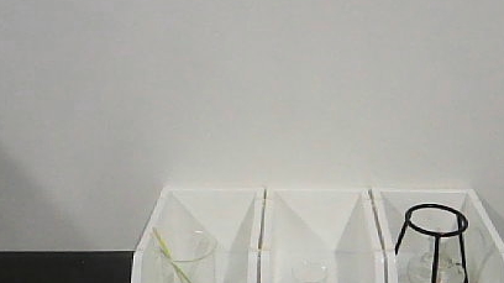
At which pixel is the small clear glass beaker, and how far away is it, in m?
(308, 277), 0.885 m
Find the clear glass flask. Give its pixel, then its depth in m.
(418, 256), 0.947 m
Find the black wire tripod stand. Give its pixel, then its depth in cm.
(435, 220), 92.0 cm
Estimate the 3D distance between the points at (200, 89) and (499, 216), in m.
0.495
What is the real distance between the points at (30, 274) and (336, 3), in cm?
60.5
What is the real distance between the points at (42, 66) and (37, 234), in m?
0.273
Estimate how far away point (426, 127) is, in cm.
87.7
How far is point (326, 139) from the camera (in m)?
0.891
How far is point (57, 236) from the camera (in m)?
0.962
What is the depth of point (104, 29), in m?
0.827
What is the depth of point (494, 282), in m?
0.785
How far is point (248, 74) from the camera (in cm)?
85.3
